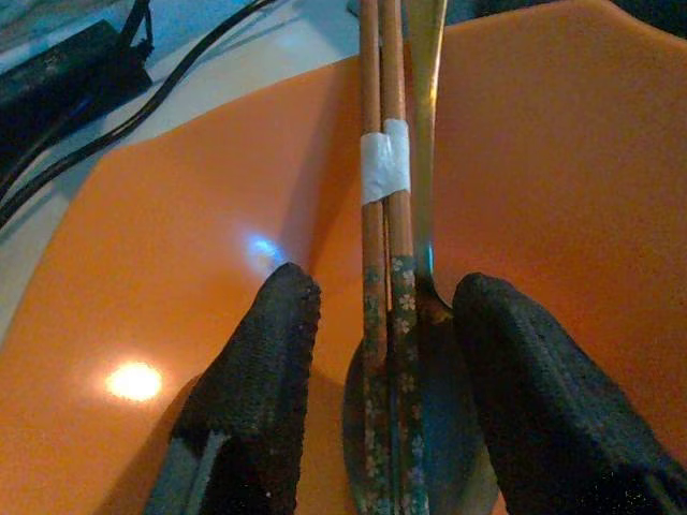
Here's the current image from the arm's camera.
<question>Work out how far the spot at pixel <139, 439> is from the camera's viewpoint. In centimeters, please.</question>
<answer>11.5 cm</answer>
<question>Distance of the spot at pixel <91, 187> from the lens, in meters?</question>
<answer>0.133 m</answer>
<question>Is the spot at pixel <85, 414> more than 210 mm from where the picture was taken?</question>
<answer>No</answer>
